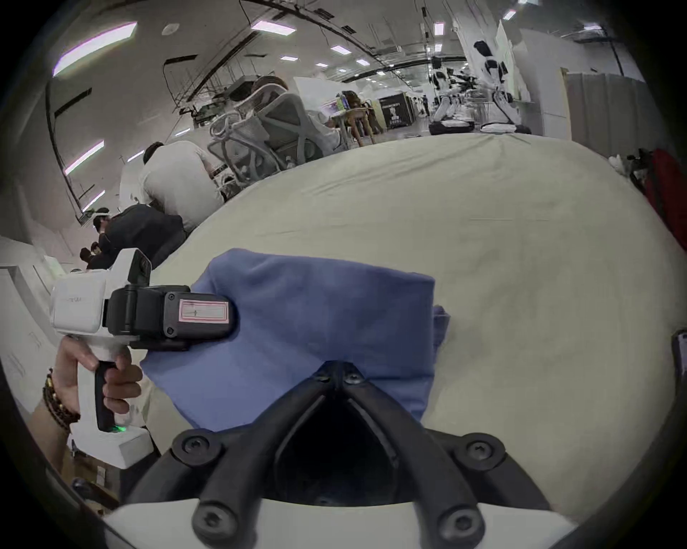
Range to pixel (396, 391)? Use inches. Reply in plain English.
I'd say 3.7 inches.
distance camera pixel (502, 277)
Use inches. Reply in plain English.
Close to 5.1 inches.
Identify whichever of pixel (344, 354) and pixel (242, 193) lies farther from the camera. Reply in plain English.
Probably pixel (242, 193).
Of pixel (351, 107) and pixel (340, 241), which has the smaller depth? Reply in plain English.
Pixel (340, 241) is in front.
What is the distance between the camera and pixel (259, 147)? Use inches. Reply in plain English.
Maybe 38.9 inches.
